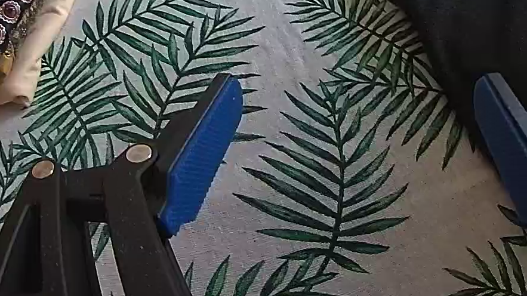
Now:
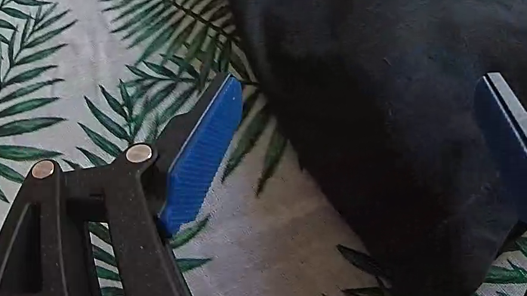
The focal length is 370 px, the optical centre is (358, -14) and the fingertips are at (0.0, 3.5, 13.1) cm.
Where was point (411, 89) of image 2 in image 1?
out of view
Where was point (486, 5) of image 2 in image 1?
out of view
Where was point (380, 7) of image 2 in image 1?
out of view
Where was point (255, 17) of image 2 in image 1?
[438, 39]
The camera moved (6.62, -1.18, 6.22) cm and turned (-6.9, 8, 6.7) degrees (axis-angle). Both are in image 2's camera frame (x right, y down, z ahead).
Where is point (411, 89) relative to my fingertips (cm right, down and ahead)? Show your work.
Same point in image 1: out of view, so can't triangulate
Depth by eye ≈ 13.7 cm
Right of the camera ≈ 2.0 cm
Down from the camera ≈ 4.0 cm
From the fingertips = (right, down, depth) − fingertips = (2.0, 4.0, 13.7) − (0.0, 3.5, 13.1) = (2.0, 0.5, 0.6) cm
Between the fingers? maybe
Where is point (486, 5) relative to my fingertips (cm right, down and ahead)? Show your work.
Same point in image 1: out of view, so can't triangulate
Depth by eye ≈ 17.5 cm
Right of the camera ≈ 6.3 cm
Down from the camera ≈ 0.9 cm
From the fingertips = (right, down, depth) − fingertips = (6.3, 0.9, 17.5) − (0.0, 3.5, 13.1) = (6.3, -2.6, 4.4) cm
Between the fingers? no
